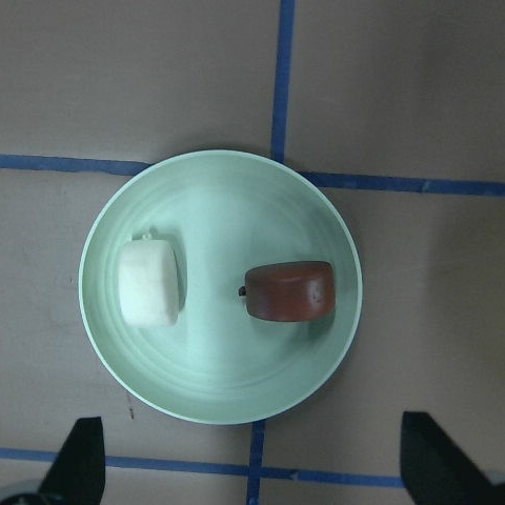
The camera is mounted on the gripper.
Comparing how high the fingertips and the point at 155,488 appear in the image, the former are higher.
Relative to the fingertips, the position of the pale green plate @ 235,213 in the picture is higher.
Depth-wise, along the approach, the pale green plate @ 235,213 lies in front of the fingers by 20.0 centimetres.
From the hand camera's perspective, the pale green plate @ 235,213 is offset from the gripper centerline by 6.5 centimetres up.
